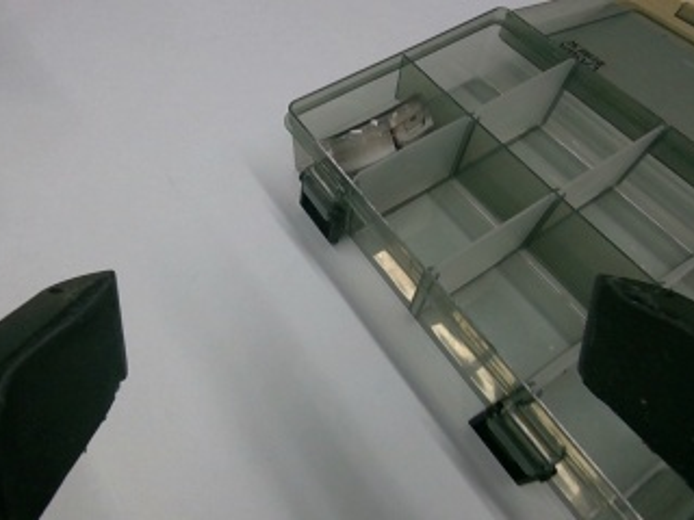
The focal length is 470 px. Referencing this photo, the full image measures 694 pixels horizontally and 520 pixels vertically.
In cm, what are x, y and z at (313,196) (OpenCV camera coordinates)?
(-1.5, -2.7, 20.1)

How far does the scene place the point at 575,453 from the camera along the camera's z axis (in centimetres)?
14.0

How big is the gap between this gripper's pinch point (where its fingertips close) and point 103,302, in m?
0.055

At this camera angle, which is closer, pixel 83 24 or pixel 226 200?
pixel 226 200

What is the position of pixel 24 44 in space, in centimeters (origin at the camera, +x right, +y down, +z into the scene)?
(-19.8, -13.3, 27.3)

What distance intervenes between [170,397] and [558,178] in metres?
0.206

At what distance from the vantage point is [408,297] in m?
0.195

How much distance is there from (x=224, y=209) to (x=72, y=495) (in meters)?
0.132

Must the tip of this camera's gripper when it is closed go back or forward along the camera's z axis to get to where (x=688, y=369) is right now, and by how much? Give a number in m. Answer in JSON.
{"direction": "back", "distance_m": 0.040}

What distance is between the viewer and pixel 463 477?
0.173m

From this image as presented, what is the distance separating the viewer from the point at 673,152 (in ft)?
0.681

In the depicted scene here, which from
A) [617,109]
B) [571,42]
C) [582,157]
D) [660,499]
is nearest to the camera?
[660,499]

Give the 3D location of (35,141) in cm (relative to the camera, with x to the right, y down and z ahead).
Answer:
(-16.5, -6.3, 23.7)

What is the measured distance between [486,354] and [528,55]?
0.547ft

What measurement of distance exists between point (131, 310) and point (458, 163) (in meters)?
0.163

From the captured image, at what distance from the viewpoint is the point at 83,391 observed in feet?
0.231

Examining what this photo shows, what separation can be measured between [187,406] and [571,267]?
166 millimetres

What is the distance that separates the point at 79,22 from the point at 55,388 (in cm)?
30.8

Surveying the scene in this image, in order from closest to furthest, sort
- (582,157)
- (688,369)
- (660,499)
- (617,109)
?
(688,369) → (660,499) → (617,109) → (582,157)

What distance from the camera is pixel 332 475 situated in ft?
0.560

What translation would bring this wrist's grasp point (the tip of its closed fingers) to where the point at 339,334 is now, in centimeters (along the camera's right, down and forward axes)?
(-0.4, 2.5, 8.4)

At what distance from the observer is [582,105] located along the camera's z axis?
234 mm

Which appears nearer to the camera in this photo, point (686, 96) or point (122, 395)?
point (122, 395)

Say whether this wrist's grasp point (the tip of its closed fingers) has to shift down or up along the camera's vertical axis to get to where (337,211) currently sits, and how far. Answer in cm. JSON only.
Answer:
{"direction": "up", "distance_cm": 2.6}

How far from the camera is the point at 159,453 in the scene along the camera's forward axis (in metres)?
0.170

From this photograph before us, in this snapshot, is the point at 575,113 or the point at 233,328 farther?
the point at 575,113

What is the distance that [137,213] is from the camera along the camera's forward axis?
219 millimetres
